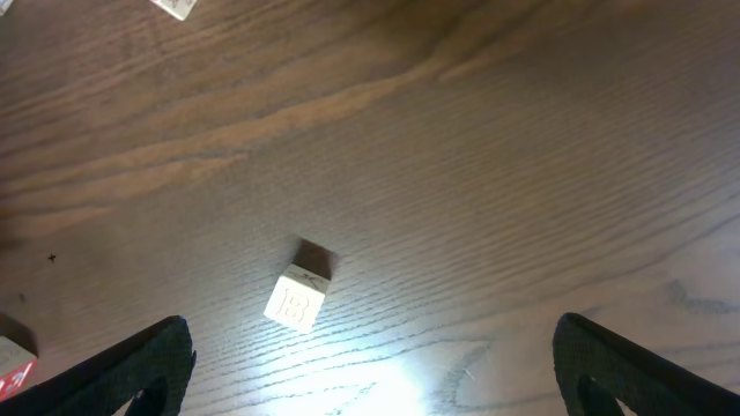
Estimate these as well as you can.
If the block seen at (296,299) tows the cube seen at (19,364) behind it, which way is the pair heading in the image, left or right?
Right.
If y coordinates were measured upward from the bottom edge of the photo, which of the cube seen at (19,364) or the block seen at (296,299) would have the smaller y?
The cube.
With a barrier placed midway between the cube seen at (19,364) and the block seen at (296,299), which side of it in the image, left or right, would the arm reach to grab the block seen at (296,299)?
Right.
